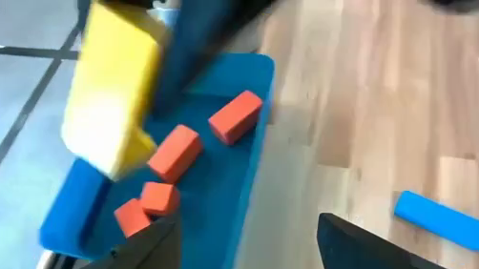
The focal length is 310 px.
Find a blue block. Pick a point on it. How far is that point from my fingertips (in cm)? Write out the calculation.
Where the fingertips would meet: at (256, 228), depth ≈ 11.0 cm
Blue block: at (451, 224), depth ≈ 28.0 cm
Ahead = object depth − fingertip depth = 28.0 − 11.0 = 17.0 cm
Right of the fingertips ≈ 19.4 cm
Down from the fingertips ≈ 2.7 cm
Total distance = √(ahead² + right² + down²) = √(17.0² + 19.4² + 2.7²) = 25.9 cm
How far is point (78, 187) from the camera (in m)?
0.329
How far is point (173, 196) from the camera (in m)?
0.331
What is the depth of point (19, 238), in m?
1.342
